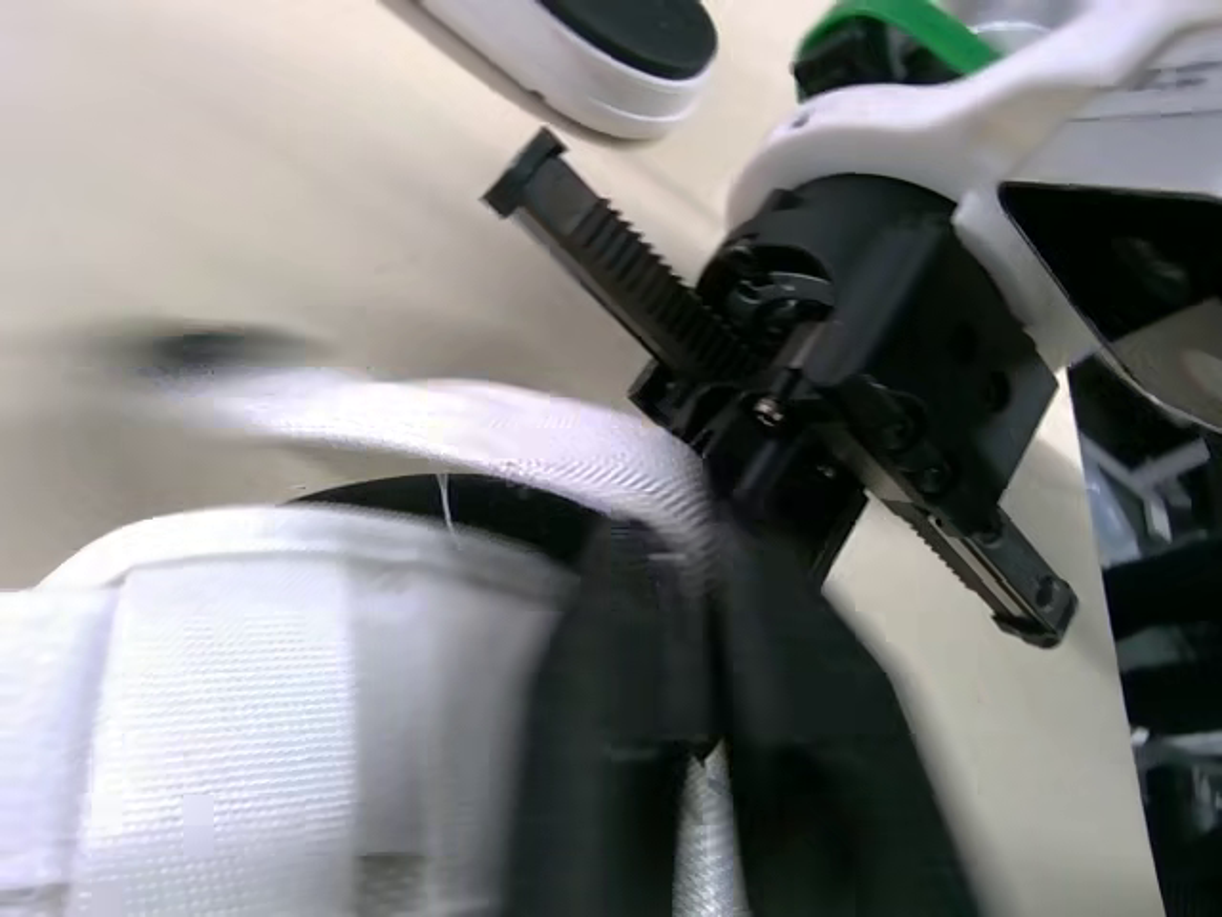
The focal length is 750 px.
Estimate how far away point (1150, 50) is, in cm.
8.7
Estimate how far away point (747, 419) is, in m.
0.107
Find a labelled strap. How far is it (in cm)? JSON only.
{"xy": [222, 768], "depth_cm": 7.9}
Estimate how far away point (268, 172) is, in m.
0.164
